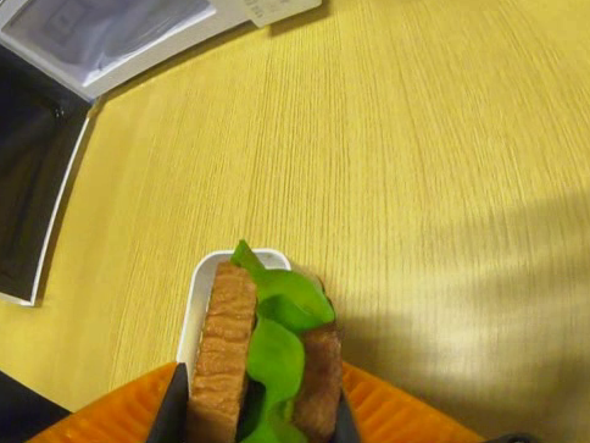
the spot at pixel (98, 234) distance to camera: 365 mm
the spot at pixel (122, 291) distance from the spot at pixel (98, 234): 92 mm
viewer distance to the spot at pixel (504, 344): 168 mm
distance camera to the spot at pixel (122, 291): 313 mm
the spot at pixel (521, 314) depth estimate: 170 mm
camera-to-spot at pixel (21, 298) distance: 345 mm
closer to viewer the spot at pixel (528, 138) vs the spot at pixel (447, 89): the spot at pixel (528, 138)
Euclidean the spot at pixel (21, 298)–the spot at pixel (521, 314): 451 mm
